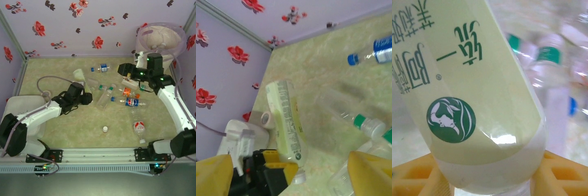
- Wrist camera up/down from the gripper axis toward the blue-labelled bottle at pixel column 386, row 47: up
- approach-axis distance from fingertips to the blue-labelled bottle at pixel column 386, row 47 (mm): 276
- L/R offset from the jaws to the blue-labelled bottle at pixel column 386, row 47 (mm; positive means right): 206
